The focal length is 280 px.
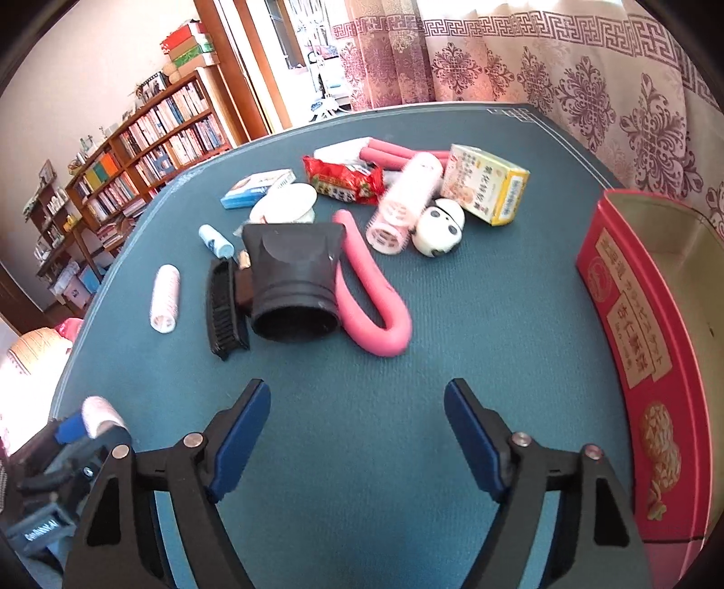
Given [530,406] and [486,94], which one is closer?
[530,406]

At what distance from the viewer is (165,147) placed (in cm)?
117.5

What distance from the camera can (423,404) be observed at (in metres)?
0.12

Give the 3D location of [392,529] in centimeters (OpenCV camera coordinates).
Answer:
(1.5, 9.3, 8.9)

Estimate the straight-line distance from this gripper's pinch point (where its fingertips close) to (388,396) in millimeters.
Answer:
15

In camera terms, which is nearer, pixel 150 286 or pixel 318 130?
pixel 150 286

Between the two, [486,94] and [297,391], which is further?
[486,94]

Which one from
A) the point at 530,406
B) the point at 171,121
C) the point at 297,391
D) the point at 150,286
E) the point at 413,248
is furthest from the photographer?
the point at 171,121

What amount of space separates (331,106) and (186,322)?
3496mm

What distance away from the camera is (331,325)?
0.493ft

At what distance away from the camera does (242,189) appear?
0.26 metres

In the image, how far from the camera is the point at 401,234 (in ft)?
0.51

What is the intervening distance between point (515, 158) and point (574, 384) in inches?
9.27

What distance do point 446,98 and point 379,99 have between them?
170 millimetres

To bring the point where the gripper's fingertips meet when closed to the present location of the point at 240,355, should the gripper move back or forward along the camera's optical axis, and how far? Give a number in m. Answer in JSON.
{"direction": "forward", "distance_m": 0.032}

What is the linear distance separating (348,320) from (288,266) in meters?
0.04

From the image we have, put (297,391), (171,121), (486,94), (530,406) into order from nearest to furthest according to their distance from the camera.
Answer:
(530,406), (297,391), (486,94), (171,121)

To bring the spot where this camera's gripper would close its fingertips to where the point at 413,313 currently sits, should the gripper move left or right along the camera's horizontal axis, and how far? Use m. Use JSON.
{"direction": "right", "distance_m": 0.030}

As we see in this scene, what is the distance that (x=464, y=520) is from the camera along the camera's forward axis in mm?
84

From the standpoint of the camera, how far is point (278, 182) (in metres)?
0.26

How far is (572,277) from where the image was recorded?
136 mm

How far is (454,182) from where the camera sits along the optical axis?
168mm

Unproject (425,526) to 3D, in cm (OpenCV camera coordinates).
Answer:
(2.9, 9.0, 8.7)

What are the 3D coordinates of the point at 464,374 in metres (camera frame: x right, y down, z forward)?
(0.052, 0.031, 0.123)

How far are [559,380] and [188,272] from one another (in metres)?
0.30

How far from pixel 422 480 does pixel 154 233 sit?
443 millimetres

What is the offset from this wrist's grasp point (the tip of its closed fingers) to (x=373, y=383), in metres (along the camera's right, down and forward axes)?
(0.007, 0.000, 0.003)
